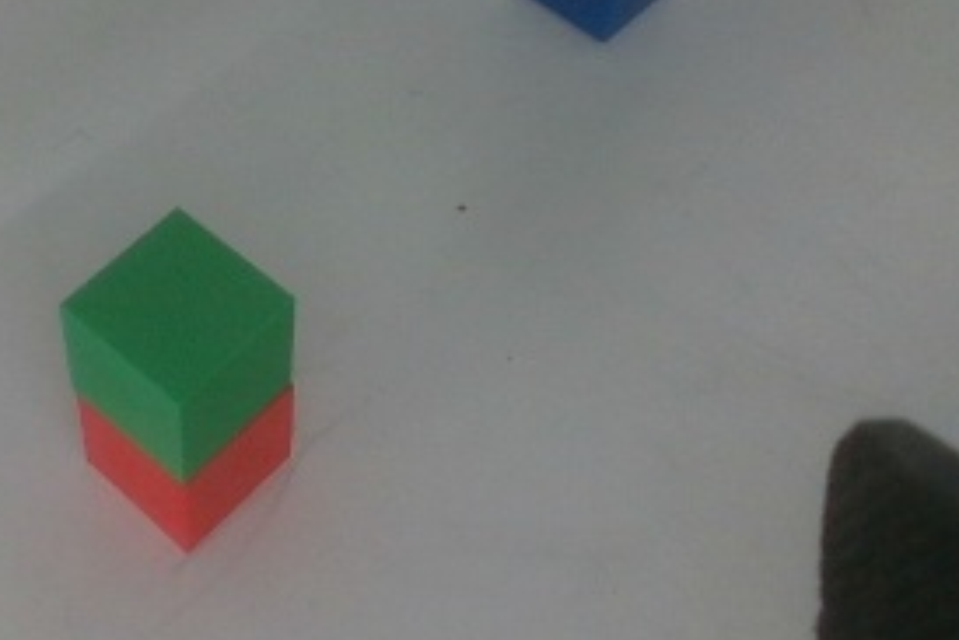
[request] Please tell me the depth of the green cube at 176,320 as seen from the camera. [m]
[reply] 0.461 m
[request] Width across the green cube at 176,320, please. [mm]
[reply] 67 mm
